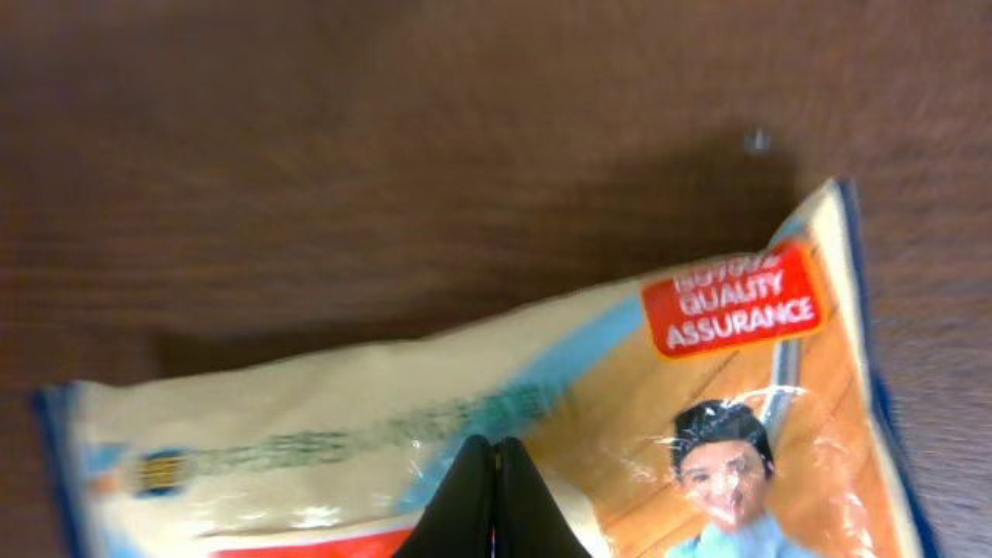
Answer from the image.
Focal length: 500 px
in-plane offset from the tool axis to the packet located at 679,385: Right 3.6 cm, up 1.2 cm.
